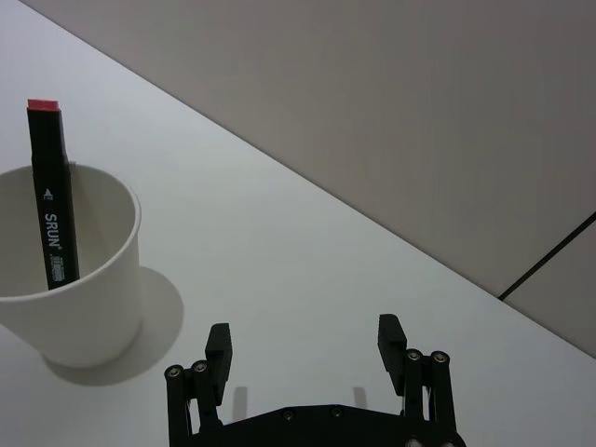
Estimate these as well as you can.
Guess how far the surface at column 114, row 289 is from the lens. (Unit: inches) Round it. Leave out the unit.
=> 8
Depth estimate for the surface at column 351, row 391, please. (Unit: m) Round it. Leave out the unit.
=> 0.27
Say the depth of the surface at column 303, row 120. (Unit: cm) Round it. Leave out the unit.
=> 36
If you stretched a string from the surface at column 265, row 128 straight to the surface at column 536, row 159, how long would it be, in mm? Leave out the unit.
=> 255
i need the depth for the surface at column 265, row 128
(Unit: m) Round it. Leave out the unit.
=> 0.40
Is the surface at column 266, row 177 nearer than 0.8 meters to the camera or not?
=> Yes
